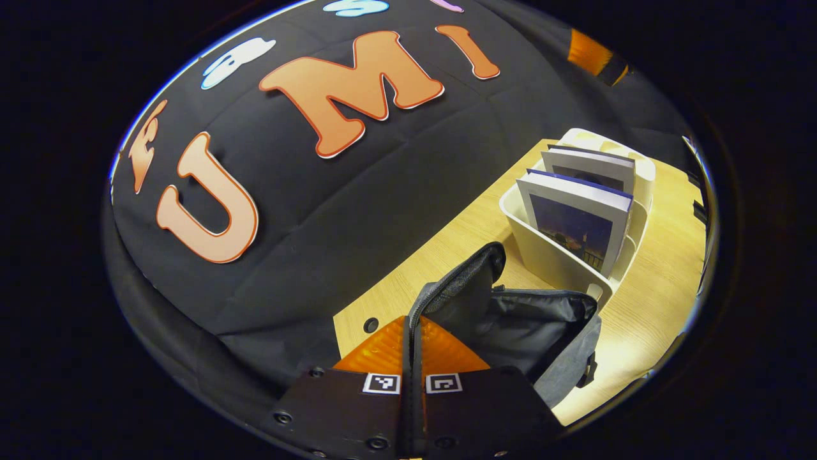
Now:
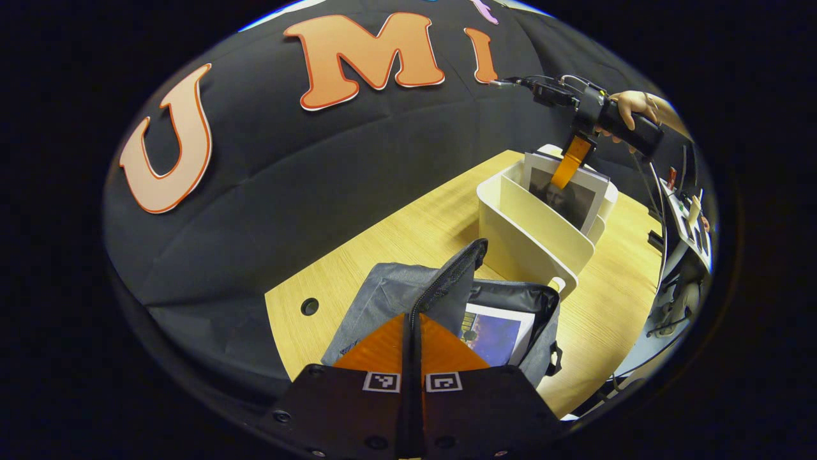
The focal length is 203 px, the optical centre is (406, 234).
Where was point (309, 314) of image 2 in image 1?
[370, 331]
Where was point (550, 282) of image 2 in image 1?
[588, 289]
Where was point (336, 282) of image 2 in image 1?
[393, 301]
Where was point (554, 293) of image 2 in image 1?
[592, 301]
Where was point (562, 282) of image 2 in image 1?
[599, 289]
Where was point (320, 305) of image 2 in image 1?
[379, 323]
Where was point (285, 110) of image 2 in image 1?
[306, 162]
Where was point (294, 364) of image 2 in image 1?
hidden
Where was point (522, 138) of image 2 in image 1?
[552, 123]
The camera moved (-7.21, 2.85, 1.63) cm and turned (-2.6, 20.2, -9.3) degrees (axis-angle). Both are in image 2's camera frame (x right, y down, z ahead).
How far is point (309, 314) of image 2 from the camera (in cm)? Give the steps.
In image 1: (370, 331)
Lens distortion: too large to triangulate
Estimated depth ~ 42.8 cm
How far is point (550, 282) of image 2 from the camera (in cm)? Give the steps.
In image 1: (588, 289)
Lens distortion: too large to triangulate
Estimated depth ~ 27.5 cm
